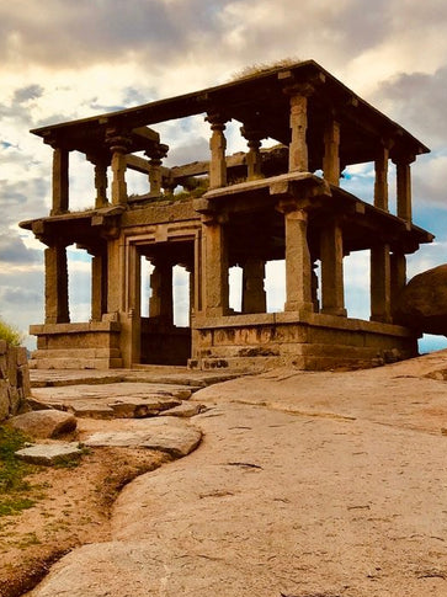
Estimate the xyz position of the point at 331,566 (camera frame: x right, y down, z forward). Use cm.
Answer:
(54, 134, 364)

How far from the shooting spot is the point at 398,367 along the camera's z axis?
37.2 feet

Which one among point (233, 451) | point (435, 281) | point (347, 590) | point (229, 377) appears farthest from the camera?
point (435, 281)

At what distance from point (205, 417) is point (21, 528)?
139 inches

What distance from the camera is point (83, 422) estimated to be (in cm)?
785

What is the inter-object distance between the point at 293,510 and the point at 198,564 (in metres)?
0.92

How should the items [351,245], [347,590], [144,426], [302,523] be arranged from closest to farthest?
[347,590] < [302,523] < [144,426] < [351,245]

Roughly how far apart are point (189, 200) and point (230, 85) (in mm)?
2785

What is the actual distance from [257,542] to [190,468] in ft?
5.85

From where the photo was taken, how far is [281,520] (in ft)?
14.0

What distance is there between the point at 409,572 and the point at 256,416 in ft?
14.0

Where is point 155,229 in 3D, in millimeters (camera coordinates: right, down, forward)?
(-1520, -1550, 16191)

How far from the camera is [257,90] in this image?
1470 cm

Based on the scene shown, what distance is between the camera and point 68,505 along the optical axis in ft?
16.5

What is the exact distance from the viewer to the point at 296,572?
358 cm

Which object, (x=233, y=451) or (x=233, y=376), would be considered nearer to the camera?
(x=233, y=451)

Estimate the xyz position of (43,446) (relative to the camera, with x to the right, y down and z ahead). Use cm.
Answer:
(-159, 131, 640)

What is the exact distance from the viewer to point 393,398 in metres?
8.69

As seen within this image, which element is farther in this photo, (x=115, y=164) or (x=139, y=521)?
(x=115, y=164)

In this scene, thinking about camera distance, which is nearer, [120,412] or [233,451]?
[233,451]

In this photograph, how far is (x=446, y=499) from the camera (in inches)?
180

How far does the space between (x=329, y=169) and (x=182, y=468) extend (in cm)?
1049

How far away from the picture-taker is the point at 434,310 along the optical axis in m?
16.0
